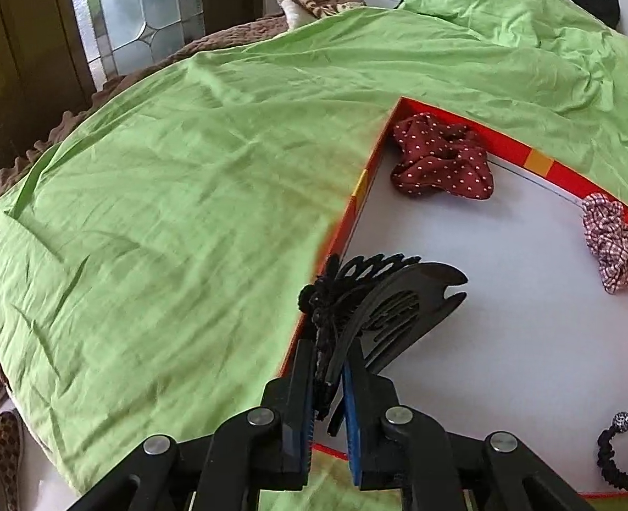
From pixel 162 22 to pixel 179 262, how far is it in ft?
2.703

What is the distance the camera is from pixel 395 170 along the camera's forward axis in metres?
0.230

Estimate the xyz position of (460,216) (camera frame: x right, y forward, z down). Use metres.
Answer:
(0.101, 0.218, -0.027)

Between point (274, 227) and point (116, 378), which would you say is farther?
point (274, 227)

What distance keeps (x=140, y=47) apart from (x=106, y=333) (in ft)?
2.643

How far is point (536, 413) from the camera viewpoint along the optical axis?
0.140m

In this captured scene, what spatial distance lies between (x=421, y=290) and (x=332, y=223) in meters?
0.080

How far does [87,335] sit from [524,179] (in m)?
0.349

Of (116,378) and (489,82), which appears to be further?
(489,82)

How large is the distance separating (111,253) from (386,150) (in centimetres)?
20.6

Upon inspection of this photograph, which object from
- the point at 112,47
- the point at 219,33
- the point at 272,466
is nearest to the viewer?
the point at 272,466

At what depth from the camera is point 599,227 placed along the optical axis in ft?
0.638

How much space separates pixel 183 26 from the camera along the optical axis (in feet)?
2.323

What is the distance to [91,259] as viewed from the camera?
18.4 centimetres

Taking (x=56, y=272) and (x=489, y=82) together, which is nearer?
(x=56, y=272)

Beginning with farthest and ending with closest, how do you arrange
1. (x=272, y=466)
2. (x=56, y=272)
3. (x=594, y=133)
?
(x=594, y=133), (x=56, y=272), (x=272, y=466)

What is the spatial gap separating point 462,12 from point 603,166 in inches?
14.03

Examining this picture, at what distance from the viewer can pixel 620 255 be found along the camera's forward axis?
175mm

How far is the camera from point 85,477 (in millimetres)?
115

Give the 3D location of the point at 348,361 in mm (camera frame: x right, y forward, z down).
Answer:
(10, 100, 32)

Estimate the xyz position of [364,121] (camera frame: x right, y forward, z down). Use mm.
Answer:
(42, 273, -115)

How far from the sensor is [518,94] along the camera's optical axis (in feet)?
1.196

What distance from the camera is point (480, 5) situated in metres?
0.414
